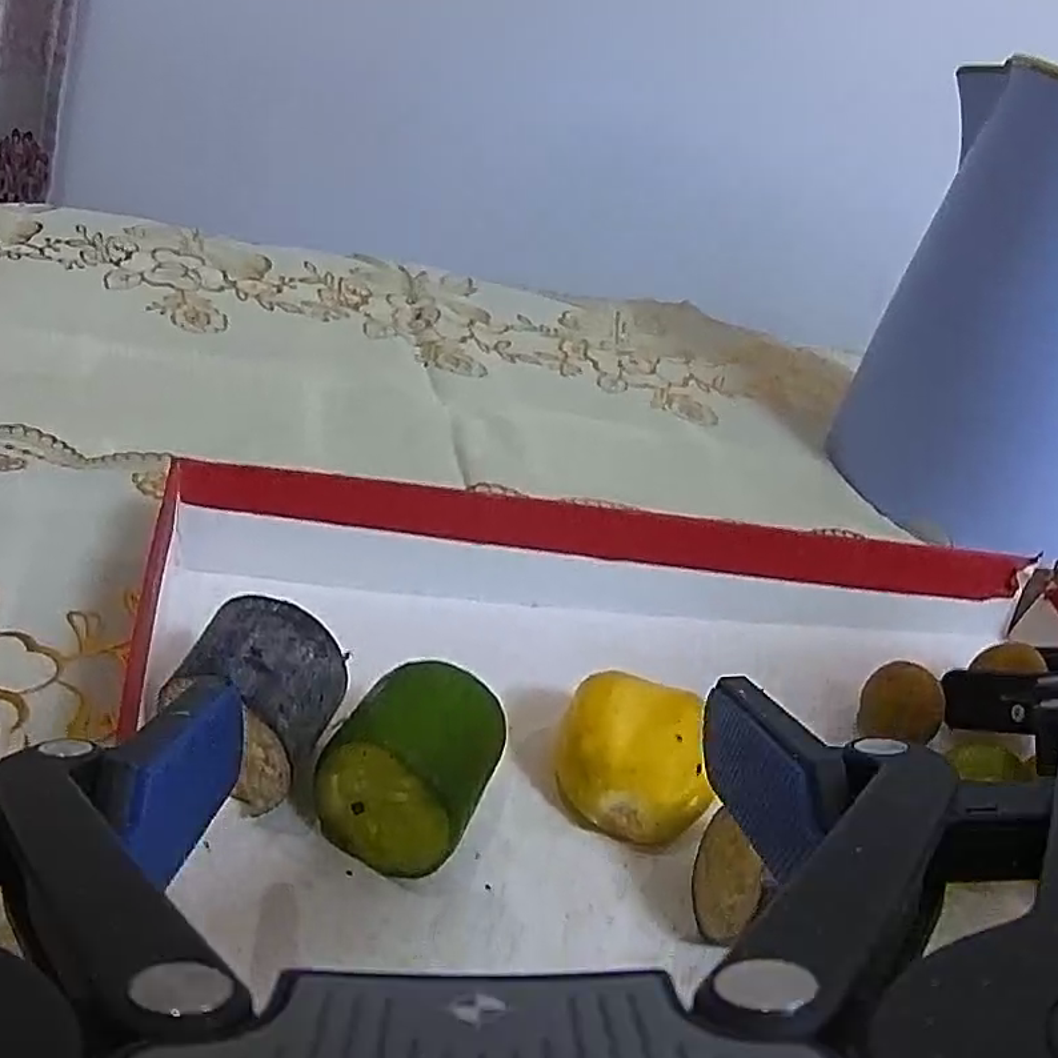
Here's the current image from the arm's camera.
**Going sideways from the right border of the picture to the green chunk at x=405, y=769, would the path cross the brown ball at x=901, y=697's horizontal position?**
Yes.

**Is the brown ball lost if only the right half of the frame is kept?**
No.

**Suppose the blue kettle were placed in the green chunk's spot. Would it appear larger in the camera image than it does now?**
Yes.

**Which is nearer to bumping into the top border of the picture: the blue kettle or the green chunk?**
The blue kettle.

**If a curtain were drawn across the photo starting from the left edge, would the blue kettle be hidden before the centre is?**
No.

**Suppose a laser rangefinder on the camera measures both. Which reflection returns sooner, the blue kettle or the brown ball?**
The brown ball.

